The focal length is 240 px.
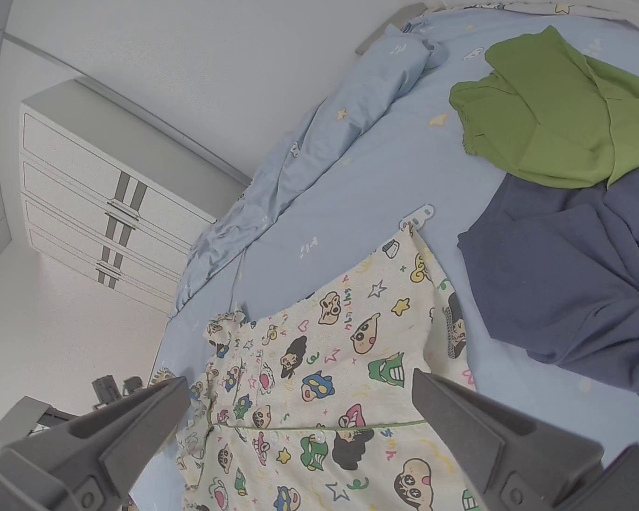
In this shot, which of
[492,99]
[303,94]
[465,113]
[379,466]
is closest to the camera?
[379,466]

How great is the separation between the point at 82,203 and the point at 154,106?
32.74 inches

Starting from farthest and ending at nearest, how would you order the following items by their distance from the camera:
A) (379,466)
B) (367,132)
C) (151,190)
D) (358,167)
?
(151,190), (367,132), (358,167), (379,466)

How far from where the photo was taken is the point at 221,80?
122.3cm

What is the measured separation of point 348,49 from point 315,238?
4.464 ft

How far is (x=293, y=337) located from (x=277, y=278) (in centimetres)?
17.3

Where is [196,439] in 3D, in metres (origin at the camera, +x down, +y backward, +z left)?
(0.400, -0.400, 0.256)

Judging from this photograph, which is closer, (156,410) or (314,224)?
(156,410)

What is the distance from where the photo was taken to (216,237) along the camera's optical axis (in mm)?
934

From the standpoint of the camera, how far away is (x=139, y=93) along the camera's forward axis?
3.796 feet

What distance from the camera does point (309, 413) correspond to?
26.9 centimetres

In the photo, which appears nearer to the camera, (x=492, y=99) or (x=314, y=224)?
(x=492, y=99)

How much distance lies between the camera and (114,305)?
6.457 ft

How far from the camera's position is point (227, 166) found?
1.651 meters

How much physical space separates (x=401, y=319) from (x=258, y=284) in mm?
394

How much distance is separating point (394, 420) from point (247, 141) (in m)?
1.744

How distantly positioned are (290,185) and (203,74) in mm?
1233

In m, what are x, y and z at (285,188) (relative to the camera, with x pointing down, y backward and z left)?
(-0.188, -0.663, 0.095)

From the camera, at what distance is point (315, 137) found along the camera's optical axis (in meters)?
0.620

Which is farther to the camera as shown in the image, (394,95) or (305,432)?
(394,95)

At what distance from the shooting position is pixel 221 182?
160.0 cm

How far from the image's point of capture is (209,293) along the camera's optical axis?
861 mm

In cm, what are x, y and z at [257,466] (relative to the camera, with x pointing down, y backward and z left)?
(30.1, -26.8, 8.1)
